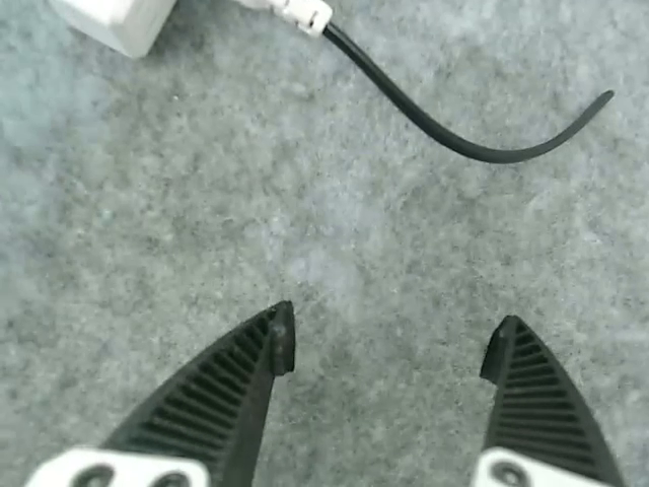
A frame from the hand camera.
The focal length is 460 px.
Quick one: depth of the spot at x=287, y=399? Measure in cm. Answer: 13.2
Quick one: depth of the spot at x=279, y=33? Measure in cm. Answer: 13.2
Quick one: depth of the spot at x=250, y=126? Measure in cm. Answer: 13.0
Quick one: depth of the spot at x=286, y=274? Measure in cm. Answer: 13.2
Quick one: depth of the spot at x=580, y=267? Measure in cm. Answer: 15.9
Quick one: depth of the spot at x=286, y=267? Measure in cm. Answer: 13.2
